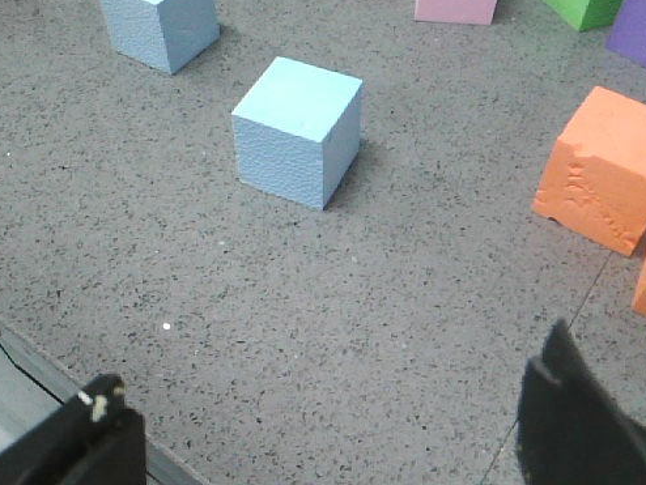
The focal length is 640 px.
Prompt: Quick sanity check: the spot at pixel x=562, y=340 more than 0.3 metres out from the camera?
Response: Nope.

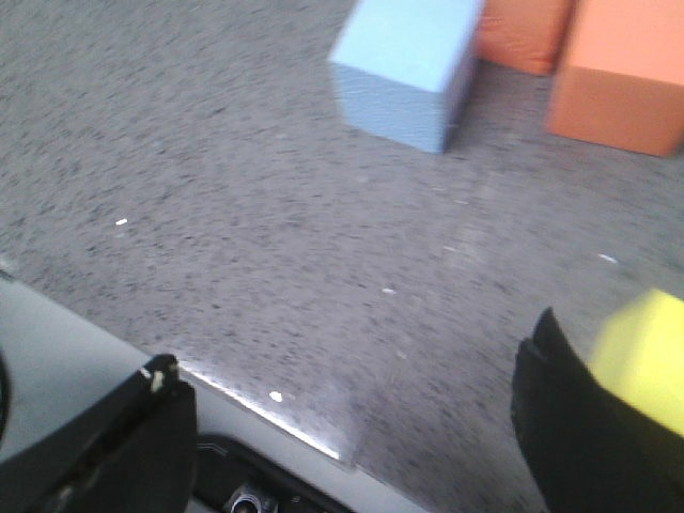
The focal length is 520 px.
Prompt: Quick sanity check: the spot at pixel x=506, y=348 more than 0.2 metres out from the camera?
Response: Yep.

